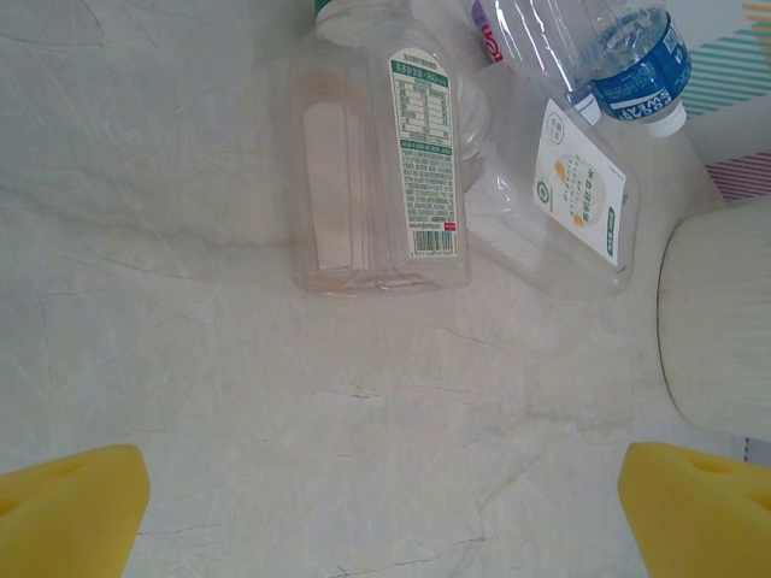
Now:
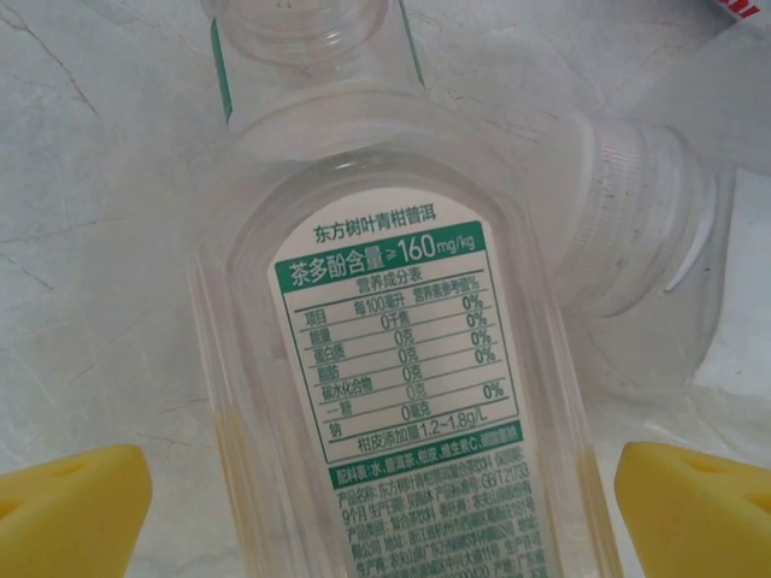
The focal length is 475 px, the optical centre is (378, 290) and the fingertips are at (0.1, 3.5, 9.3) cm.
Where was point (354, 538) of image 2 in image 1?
[404, 166]
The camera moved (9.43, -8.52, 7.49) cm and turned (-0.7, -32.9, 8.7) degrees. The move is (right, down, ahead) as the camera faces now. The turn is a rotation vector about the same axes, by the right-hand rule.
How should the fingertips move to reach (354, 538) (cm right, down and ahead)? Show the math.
Match in image 1: (404, 166)
Lens distortion: small
Without the rotation = (404, 166) rotated by (0.7, 32.9, -8.7) degrees = (696, 104)
Disparity in y = 104 − 538 = -434 px
Pixels from centre = 104 − 290 = -186 px
Depth = (focal length × move down − pixels from centre × move ahead) / disparity = (475 × (-8.52) − (-186) × 7.49) / (-434) = (-4047 − (-1393.14)) / (-434) = -2653.86 / (-434) = 6.1 cm
Right of the camera = (x − centre x) × depth / focal length = (354 − 378) × 6.1 / 475 = -0.3 cm
Down from the camera = (y − centre y) × depth / focal length = (538 − 290) × 6.1 / 475 = 3.2 cm
From the fingertips = (right, down, depth) − fingertips = (-0.3, 3.2, 6.1) − (0.1, 3.5, 9.3) = (-0.4, -0.3, -3.2) cm
Between the fingers? maybe
